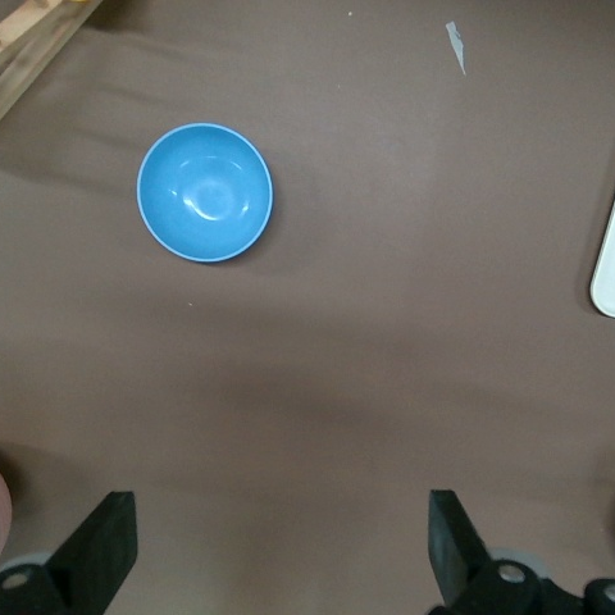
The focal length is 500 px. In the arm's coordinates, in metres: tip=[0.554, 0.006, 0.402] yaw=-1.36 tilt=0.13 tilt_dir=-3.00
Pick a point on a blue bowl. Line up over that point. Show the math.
Blue bowl: at (204, 180)
Spot straight below the gripper: (309, 288)
Offset right in the image ≈ -0.109 m
Offset up in the image ≈ 0.121 m
Image right, in the arm's axes = (cos(yaw), sin(yaw)) = (cos(-1.36), sin(-1.36)) = (0.209, -0.978)
Image up, in the arm's axes = (-sin(yaw), cos(yaw)) = (0.978, 0.209)
Move = offset right × image right + offset up × image up = -0.109 × (0.209, -0.978) + 0.121 × (0.978, 0.209) = (0.096, 0.132) m
New position = tip + move = (0.554, 0.006) + (0.096, 0.132) = (0.650, 0.138) m
Length of the move = √(0.096² + 0.132²) = 0.163 m
Lined up before the move (within 0.02 m)? 0.163 ≥ 0.02, so no
